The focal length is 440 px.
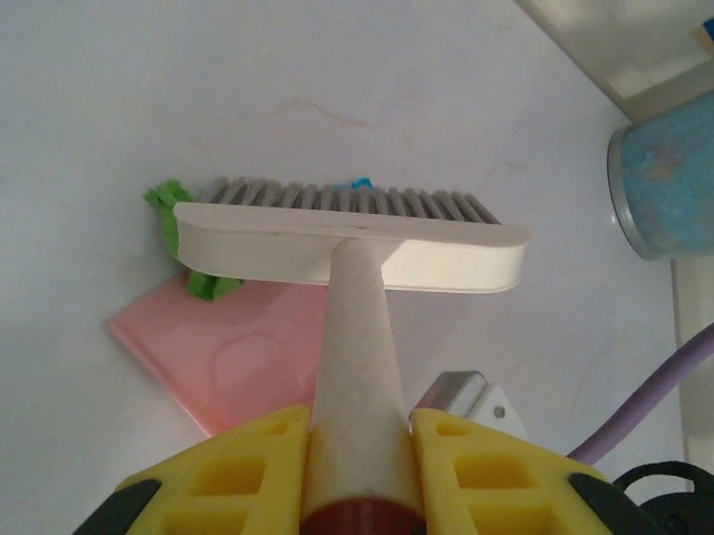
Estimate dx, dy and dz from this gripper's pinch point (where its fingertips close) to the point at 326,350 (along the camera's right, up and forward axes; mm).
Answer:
(-10, 13, 19)

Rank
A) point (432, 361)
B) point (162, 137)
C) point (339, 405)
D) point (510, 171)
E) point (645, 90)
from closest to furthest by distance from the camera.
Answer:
point (339, 405)
point (162, 137)
point (432, 361)
point (510, 171)
point (645, 90)

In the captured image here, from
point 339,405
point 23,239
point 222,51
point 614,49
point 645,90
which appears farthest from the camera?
point 645,90

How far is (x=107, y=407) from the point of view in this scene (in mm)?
220

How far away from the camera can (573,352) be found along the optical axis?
49.5cm

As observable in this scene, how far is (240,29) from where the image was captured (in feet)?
0.981

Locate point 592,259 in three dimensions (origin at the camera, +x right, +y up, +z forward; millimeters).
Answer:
(301, 10, 558)

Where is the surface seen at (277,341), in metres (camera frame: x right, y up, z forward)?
(-0.051, -0.048, 0.280)

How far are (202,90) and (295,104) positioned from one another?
6.7cm

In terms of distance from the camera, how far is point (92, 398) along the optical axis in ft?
0.708

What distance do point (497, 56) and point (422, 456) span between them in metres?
0.518

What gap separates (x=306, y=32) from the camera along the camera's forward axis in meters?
0.333

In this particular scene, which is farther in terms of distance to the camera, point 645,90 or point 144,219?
point 645,90

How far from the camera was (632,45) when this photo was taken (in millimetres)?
617

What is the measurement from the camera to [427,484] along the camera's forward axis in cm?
6.7

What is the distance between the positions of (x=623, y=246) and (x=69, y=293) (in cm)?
65.9

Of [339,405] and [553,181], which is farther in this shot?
[553,181]

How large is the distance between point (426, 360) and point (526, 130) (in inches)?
12.23

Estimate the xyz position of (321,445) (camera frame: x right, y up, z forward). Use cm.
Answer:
(-0.7, -3.4, 8.2)

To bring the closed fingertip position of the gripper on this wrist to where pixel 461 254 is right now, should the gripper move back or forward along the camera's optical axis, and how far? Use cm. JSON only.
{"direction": "forward", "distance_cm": 8.5}

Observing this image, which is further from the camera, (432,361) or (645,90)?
(645,90)

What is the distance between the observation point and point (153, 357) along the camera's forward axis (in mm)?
235

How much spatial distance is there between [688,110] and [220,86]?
60.6 cm

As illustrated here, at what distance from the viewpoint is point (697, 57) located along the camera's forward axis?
620 mm

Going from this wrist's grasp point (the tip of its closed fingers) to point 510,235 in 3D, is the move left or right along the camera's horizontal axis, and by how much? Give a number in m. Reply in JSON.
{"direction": "right", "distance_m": 0.064}

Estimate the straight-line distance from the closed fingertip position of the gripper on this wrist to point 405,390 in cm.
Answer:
25.5

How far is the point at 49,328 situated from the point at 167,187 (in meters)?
0.094
